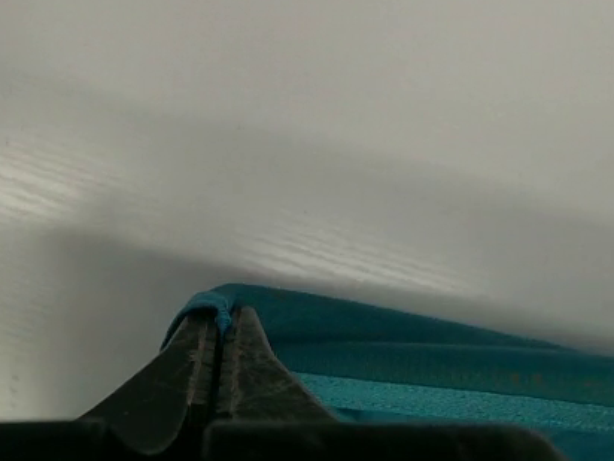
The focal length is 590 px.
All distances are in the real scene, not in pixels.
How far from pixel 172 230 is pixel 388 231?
127 mm

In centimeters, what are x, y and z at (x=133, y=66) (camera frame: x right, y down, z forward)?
(-9.0, -8.5, 29.8)

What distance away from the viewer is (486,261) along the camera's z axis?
1.229 feet

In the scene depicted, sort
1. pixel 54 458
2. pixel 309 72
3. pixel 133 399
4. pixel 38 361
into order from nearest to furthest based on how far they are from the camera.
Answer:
pixel 54 458 → pixel 133 399 → pixel 38 361 → pixel 309 72

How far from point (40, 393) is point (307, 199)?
0.577ft

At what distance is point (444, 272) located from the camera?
0.364 m

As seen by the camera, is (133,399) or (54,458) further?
(133,399)

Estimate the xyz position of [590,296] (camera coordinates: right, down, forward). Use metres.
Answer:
(0.187, 0.044, 0.404)

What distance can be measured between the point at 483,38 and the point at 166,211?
0.727 feet

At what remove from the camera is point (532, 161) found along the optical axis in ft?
1.265

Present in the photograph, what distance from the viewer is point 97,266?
292 millimetres

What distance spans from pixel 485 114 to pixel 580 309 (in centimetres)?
14.6

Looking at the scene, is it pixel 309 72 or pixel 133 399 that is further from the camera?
pixel 309 72

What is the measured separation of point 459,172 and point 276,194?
0.388 ft

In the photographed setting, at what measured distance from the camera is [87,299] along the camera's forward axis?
291mm

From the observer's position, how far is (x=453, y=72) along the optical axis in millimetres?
365

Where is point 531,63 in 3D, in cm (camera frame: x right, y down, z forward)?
(14.0, -10.5, 38.4)

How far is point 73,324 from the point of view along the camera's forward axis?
0.289m

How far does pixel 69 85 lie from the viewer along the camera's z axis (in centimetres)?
28.7

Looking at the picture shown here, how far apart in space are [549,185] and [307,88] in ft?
0.567

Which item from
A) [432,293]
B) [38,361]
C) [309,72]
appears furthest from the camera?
[432,293]

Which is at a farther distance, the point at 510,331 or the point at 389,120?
the point at 510,331

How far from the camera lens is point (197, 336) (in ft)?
0.377
